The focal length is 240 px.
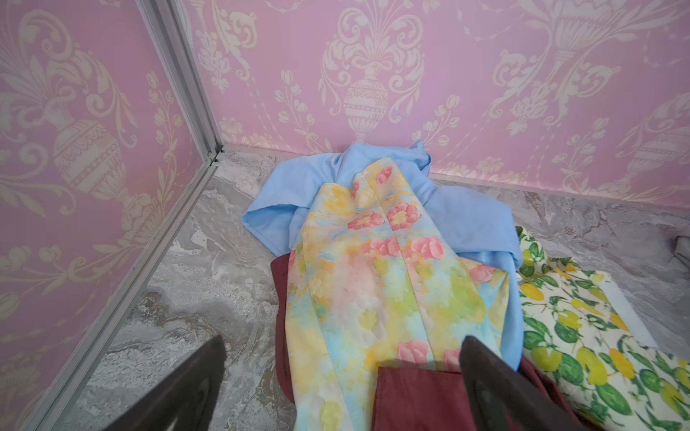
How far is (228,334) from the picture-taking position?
11.73 inches

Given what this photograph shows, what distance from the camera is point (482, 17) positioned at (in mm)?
340

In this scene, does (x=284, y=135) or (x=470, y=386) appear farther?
(x=284, y=135)

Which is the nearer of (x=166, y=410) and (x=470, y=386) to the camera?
(x=166, y=410)

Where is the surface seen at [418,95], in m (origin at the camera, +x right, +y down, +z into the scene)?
(0.134, -0.191, 0.426)

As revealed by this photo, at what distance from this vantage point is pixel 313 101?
1.493 feet

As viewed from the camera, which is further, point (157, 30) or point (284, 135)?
point (284, 135)

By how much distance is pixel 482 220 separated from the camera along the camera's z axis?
290mm

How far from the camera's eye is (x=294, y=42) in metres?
0.39

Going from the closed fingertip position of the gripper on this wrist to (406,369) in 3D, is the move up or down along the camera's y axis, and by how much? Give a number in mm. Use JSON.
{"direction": "down", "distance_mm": 93}

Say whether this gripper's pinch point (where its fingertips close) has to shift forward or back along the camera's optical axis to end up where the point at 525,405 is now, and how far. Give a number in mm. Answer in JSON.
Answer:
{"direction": "back", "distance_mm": 32}

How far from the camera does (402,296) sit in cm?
25.2

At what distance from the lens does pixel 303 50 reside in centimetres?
39.7

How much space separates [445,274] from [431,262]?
1.8 cm

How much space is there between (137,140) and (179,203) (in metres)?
0.12

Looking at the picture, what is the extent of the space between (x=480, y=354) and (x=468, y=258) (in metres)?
0.21

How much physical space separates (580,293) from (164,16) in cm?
66.1

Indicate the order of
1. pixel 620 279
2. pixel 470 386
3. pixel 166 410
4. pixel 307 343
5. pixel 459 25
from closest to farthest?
pixel 166 410 → pixel 470 386 → pixel 307 343 → pixel 459 25 → pixel 620 279

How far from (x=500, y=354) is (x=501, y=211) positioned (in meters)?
0.15

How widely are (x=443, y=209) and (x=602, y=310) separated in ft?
0.64

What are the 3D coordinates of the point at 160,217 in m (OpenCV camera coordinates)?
(-0.328, 0.010, 0.435)

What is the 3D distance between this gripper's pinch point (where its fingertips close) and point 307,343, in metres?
0.18

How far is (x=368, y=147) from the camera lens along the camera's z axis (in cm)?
45.0

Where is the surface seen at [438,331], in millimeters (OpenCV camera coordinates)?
(95, 111, 239)

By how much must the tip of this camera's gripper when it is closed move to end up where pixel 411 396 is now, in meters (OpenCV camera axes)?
(0.064, 0.110, 0.130)

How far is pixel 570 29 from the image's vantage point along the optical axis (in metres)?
0.34

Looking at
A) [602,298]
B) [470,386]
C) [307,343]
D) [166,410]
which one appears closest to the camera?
[166,410]
